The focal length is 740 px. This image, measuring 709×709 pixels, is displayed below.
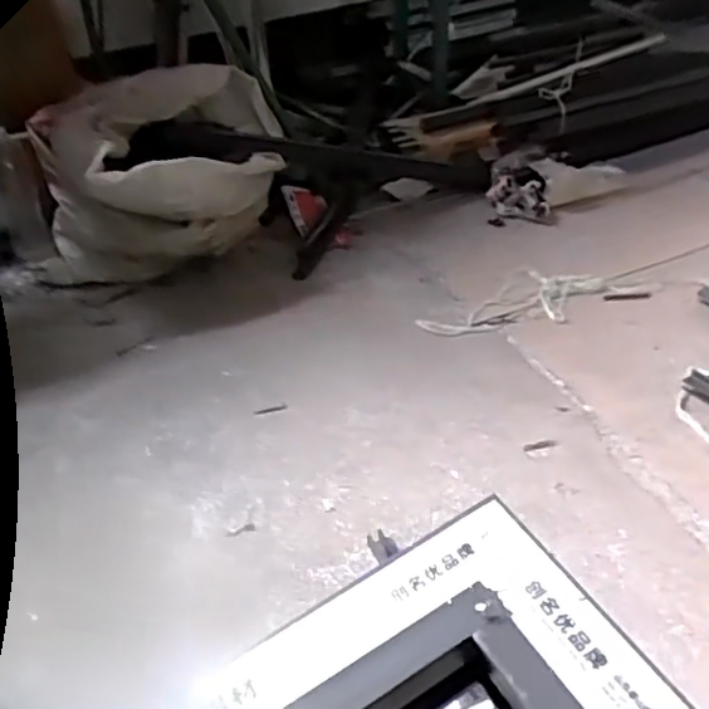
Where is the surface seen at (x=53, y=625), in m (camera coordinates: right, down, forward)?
(-0.387, 0.348, 0.950)

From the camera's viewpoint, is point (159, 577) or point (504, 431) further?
point (504, 431)

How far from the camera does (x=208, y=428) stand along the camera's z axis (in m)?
1.29

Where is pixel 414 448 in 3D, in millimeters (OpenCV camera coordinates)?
(96, 151, 1190)

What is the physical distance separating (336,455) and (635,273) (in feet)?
2.64

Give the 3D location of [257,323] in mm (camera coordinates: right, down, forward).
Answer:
(-204, -64, 1547)

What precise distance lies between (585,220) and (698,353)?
0.58 m

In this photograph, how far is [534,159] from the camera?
6.381ft

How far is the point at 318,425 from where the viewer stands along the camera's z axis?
4.176 feet

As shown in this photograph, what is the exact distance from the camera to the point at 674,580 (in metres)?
0.95

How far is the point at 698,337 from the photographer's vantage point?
1343mm

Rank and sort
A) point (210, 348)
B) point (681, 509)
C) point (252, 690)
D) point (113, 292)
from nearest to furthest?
point (252, 690) → point (681, 509) → point (210, 348) → point (113, 292)

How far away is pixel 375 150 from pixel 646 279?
78.7 centimetres

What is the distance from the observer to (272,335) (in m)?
1.51

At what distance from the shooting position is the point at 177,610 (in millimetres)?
984

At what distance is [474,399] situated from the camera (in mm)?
1273

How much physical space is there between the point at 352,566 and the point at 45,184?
130.8cm

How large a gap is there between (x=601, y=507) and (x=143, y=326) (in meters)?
0.98

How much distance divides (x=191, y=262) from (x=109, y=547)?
83.3cm

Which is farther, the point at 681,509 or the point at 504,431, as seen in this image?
the point at 504,431

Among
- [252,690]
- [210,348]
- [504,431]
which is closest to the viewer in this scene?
[252,690]

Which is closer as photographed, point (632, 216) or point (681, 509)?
point (681, 509)

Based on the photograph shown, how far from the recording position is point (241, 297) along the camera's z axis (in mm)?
1665
